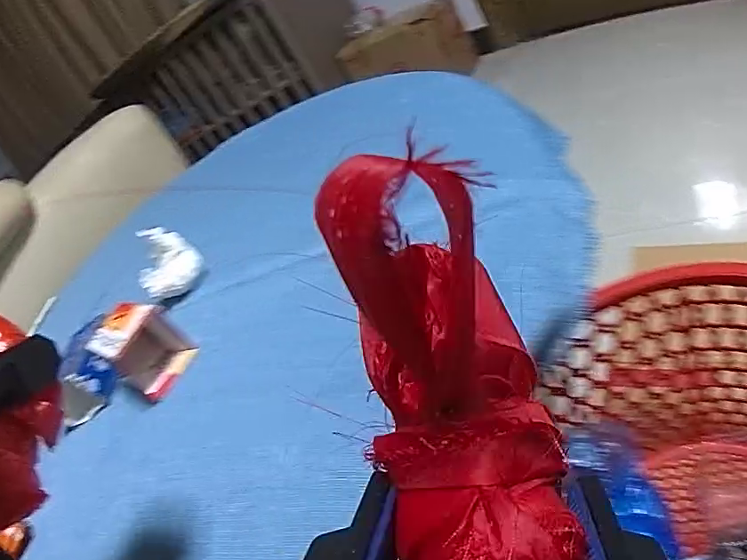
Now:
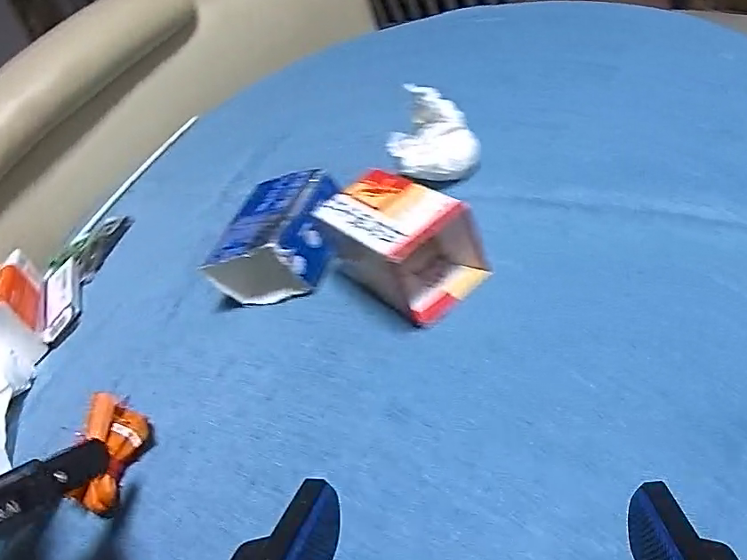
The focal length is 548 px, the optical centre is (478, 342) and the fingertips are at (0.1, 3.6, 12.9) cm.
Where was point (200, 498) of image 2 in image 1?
[56, 558]
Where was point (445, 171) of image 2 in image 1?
[178, 286]
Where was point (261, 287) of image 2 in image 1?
[81, 410]
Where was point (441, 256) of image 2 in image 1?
[166, 350]
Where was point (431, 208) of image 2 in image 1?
[139, 318]
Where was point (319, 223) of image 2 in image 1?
[92, 352]
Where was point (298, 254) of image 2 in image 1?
[92, 378]
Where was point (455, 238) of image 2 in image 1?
[162, 334]
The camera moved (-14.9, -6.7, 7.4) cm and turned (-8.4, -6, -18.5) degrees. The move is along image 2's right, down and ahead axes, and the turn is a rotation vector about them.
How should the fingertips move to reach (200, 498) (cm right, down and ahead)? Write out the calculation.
Same point in image 1: (56, 558)
Lens distortion: noticeable, but triangulation still works here
Corrected for the turn = (56, 558) rotated by (8.4, 6, 18.5) degrees = (121, 339)
Parallax in y = 339 − 498 = -159 px
Pixels from centre = 339 − 342 = -3 px
Depth = (focal length × move down − pixels from centre × move ahead) ÷ parallax = (548 × (-6.7) − (-3) × 7.4) ÷ (-159) = (-3671.6 − (-22.2)) ÷ (-159) = -3649.4 ÷ (-159) = 23.0 cm
Right of the camera ≈ -13.3 cm
Down from the camera ≈ 7.5 cm
From the fingertips = (right, down, depth) − fingertips = (-13.3, 7.5, 23.0) − (0.1, 3.6, 12.9) = (-13.4, 3.9, 10.1) cm
Between the fingers? no
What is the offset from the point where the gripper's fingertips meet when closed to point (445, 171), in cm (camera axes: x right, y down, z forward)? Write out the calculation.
Same point in image 1: (178, 286)
Lens distortion: too large to triangulate
Depth ≈ 34.1 cm
Right of the camera ≈ -2.1 cm
Down from the camera ≈ -11.0 cm
From the fingertips = (right, down, depth) − fingertips = (-2.1, -11.0, 34.1) − (0.1, 3.6, 12.9) = (-2.2, -14.6, 21.2) cm
Between the fingers? no
